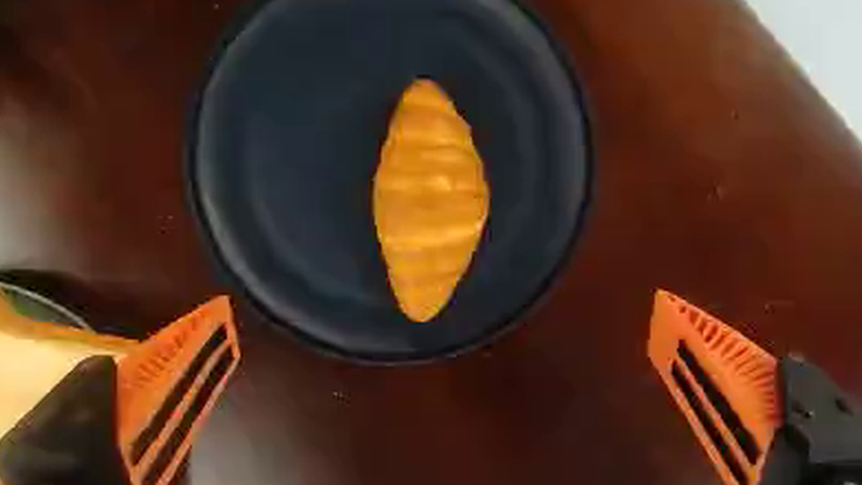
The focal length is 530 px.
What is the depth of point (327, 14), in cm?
33.2
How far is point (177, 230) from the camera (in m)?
0.362
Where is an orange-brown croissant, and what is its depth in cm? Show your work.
Pixel: (428, 186)
Edges: (431, 82), (431, 318)
Span in pixels = 318 − 82 = 236 px
Actual span ≈ 14.4 cm
Distance from the camera = focal length × actual span ÷ span in pixels = 530 × 14.4 ÷ 236 = 32.3 cm
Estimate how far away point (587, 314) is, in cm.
34.7
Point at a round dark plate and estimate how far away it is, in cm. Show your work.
Pixel: (305, 80)
Edges: (249, 13), (534, 298)
Span in pixels = √((534 − 249)² + (298 − 13)²) = 403 px
Actual span ≈ 25.5 cm
Distance from the camera = focal length × actual span ÷ span in pixels = 530 × 25.5 ÷ 403 = 33.5 cm
